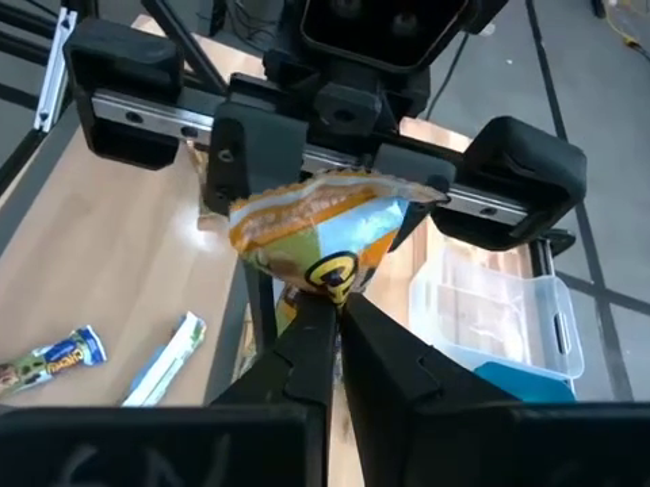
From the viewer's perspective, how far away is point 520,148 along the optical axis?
6.11 inches

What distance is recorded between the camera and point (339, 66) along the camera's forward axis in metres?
0.155

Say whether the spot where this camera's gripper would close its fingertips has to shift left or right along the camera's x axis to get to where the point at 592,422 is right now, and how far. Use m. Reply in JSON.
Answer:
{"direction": "right", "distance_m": 0.016}

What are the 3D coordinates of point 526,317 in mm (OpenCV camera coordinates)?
(287, 106, 643)

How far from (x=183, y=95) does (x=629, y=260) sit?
2.584 m

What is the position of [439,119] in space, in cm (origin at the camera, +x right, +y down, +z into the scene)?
(60.0, -65.5, 235.1)

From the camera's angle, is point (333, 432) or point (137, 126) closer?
point (137, 126)

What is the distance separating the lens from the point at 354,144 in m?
0.166

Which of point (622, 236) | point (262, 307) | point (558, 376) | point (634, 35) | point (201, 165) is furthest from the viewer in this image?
point (634, 35)

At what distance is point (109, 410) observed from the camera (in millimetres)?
34

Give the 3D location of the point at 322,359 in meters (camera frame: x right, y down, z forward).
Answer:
(0.000, 0.018, 0.070)

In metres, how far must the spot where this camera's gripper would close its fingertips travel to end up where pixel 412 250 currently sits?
0.551

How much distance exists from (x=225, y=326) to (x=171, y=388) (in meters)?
0.088

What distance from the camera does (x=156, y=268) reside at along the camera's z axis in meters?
0.505

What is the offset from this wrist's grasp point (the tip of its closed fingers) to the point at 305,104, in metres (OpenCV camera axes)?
(-0.012, -0.068, 0.048)

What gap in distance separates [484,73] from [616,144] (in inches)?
37.20

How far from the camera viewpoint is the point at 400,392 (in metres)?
0.063

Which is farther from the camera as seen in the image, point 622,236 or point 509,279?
point 622,236

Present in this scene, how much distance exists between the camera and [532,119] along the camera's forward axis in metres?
2.646

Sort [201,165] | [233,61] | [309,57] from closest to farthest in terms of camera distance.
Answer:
[309,57]
[201,165]
[233,61]

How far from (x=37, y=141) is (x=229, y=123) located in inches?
20.89

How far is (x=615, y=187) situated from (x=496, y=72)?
98.4cm

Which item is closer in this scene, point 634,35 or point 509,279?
point 509,279

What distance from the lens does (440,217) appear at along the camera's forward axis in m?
0.203

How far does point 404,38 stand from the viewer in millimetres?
146

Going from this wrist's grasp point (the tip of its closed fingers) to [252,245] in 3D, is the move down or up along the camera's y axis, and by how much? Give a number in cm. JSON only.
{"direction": "up", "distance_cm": 1.8}

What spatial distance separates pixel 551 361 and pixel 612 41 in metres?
4.199
